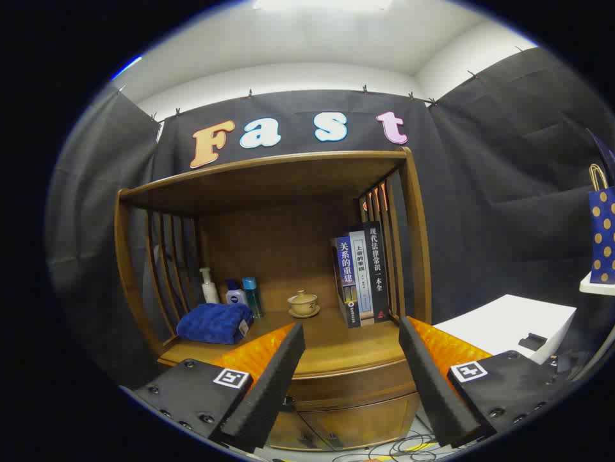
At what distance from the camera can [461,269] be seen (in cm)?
103.5

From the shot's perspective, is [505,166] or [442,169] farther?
[442,169]

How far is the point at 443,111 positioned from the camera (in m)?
1.15

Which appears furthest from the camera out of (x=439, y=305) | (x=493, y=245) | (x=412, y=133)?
(x=412, y=133)

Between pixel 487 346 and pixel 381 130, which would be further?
pixel 381 130

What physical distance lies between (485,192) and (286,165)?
123.5cm

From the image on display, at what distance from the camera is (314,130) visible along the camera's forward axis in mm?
1147

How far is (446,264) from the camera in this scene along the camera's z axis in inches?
41.06

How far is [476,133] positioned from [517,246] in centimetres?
90.0

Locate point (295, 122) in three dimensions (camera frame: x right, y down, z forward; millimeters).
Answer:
(-108, -772, 1149)

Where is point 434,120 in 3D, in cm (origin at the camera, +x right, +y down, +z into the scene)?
(93.9, -103.2, 121.8)

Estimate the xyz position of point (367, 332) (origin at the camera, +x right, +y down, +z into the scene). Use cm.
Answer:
(12.9, 27.0, 42.2)

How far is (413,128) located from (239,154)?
1.18 meters

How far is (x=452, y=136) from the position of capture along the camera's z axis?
1093 millimetres

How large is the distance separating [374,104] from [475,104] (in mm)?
751

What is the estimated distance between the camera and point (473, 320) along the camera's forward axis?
0.48 meters

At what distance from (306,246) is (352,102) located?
48.44 inches

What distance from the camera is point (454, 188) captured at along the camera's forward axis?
44.19 inches

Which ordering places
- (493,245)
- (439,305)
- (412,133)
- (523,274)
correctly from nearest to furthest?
(523,274) < (493,245) < (439,305) < (412,133)

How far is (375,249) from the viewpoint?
47.2 cm

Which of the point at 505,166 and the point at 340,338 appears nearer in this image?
the point at 340,338

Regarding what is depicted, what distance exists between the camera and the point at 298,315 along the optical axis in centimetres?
57.8

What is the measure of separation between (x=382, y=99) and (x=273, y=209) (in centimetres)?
133.6
